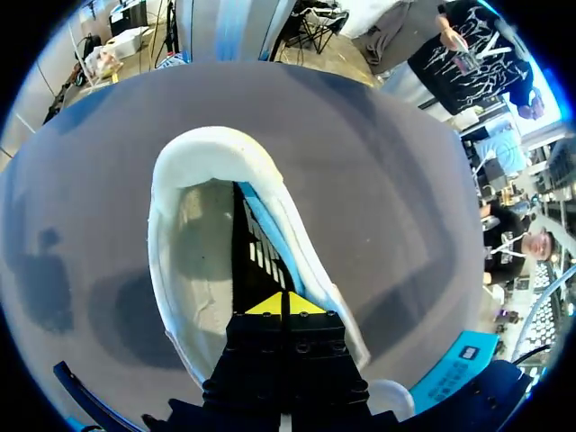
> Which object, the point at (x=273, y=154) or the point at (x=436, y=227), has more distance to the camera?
point at (x=436, y=227)
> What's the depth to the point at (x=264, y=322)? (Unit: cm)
7.4
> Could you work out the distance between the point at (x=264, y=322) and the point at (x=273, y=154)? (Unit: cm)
16.6
